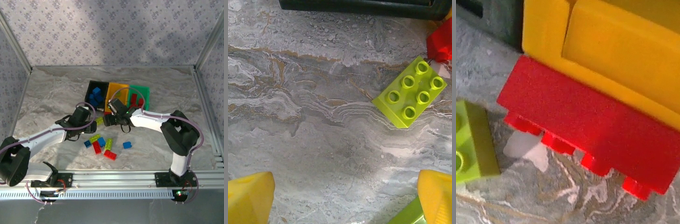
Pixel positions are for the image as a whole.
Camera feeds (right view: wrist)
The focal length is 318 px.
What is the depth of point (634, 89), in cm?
9.4
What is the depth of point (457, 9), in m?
0.115
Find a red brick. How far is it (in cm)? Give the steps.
Location: (594, 139)
Edge pixels: (505, 84), (675, 174)
Apparent span = √((675 - 505)² + (174 - 84)²) = 192 px
Physical span ≈ 6.3 cm
Distance from the camera = focal length · physical span / apparent span = 318 · 6.3 / 192 = 10.4 cm
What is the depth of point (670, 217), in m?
0.125
